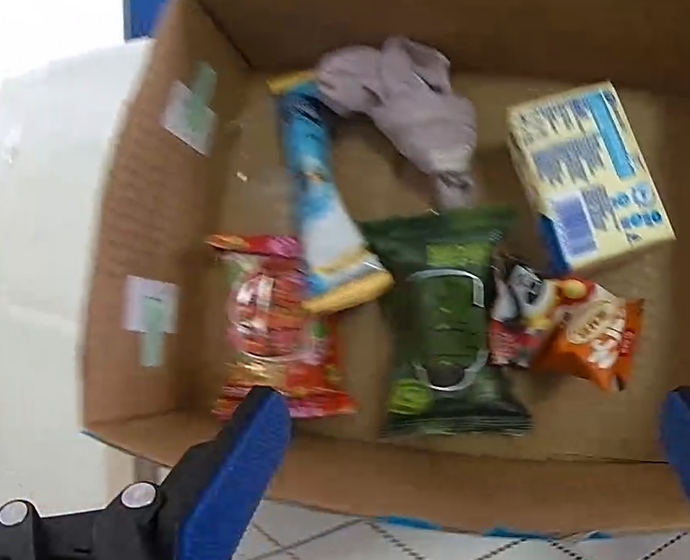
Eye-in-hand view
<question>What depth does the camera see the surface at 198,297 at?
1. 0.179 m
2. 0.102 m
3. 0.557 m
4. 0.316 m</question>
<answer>4.</answer>
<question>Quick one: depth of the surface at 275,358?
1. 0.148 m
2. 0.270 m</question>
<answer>2.</answer>
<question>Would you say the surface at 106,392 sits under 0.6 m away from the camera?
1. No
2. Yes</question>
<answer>2.</answer>
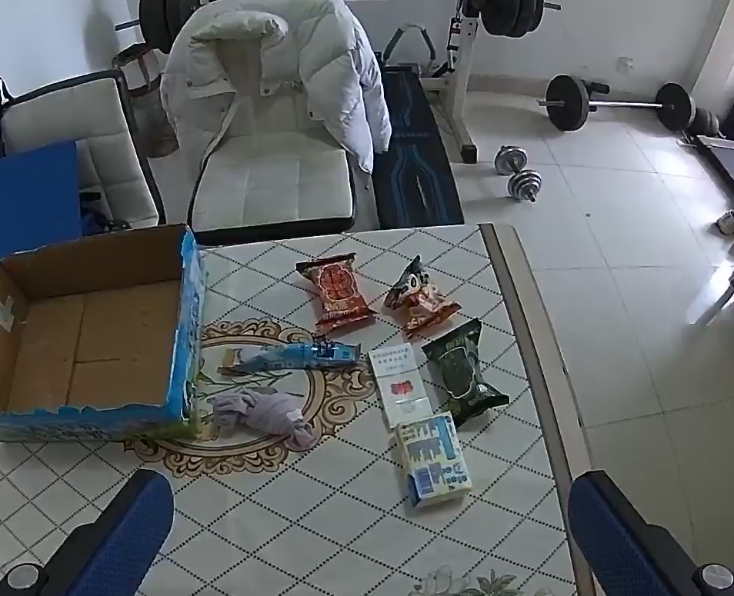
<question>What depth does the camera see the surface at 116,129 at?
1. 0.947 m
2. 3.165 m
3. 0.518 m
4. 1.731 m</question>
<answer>1.</answer>
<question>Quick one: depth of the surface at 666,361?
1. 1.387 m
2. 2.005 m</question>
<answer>1.</answer>
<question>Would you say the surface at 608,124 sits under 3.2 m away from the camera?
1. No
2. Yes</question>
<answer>2.</answer>
